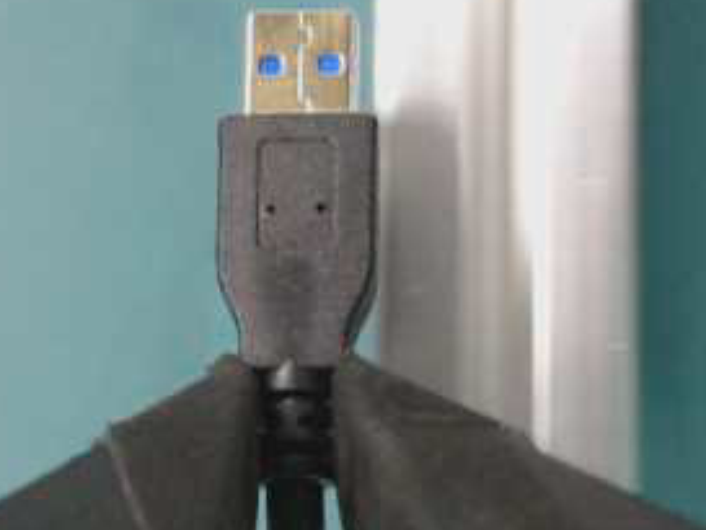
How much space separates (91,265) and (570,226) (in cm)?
6.4

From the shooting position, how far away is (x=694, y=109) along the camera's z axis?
0.725ft

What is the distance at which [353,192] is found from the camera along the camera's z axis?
0.524 feet

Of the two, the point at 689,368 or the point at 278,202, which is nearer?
the point at 278,202

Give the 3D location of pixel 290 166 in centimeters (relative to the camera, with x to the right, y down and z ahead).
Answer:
(-0.6, -0.9, 16.0)

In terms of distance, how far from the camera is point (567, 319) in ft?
0.618

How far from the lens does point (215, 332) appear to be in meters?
0.215

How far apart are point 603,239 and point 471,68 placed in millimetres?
25

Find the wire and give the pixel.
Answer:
[301,267]

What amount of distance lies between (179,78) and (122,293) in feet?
0.097

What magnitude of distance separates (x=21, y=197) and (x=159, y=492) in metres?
0.121

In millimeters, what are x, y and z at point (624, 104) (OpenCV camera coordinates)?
(31, -18, 193)

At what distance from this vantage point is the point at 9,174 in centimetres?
22.1

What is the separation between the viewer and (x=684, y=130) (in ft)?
0.723

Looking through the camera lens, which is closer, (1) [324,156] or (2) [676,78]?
(1) [324,156]

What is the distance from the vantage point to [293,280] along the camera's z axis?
15.8cm

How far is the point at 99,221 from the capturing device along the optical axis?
219mm

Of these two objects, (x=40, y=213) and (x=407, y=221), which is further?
(x=40, y=213)
